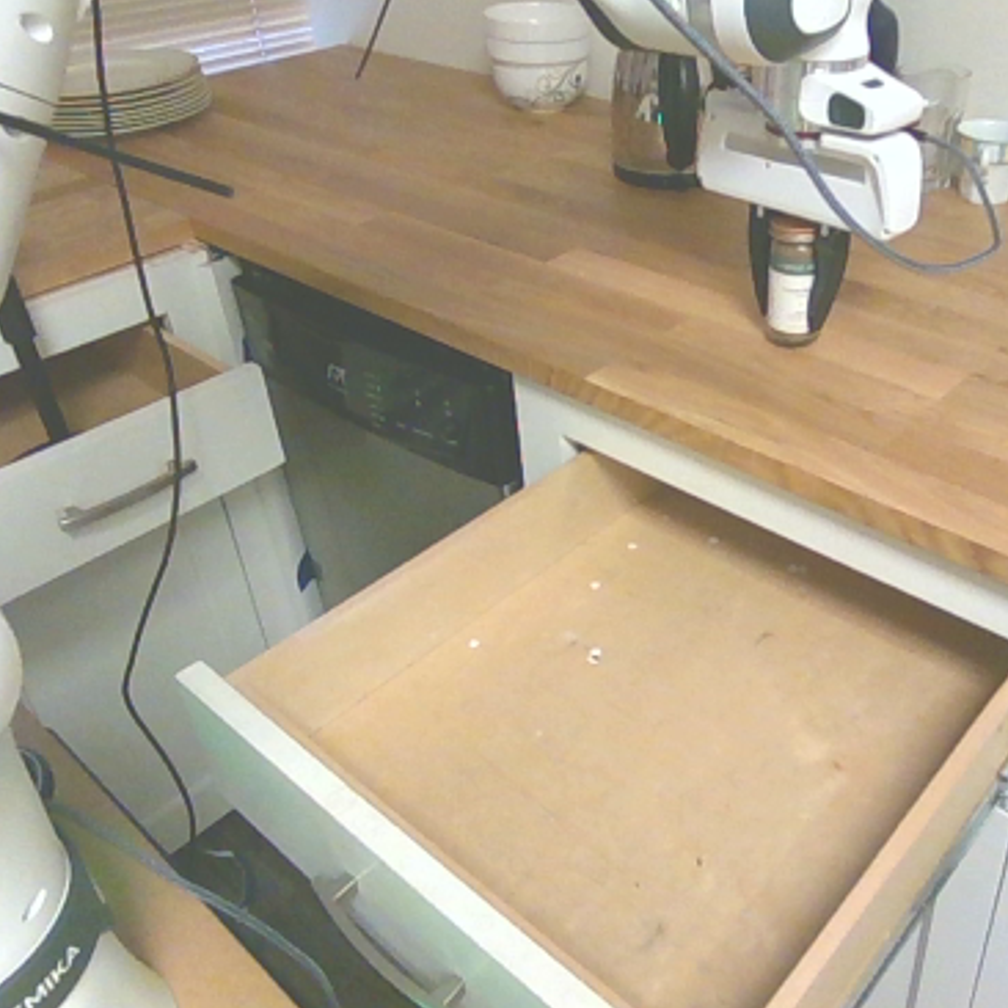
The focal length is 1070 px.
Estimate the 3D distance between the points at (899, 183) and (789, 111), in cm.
9.8
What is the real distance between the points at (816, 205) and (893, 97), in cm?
10.1
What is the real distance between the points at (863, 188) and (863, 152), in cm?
2.8
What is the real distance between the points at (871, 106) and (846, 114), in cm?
1.9
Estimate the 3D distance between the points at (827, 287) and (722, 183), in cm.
12.5
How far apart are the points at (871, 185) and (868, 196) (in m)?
0.009
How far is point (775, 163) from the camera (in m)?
0.846
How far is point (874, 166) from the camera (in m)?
0.778
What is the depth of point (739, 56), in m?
0.712
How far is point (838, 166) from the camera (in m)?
0.807
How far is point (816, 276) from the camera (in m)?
0.866
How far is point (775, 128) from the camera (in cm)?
82.0
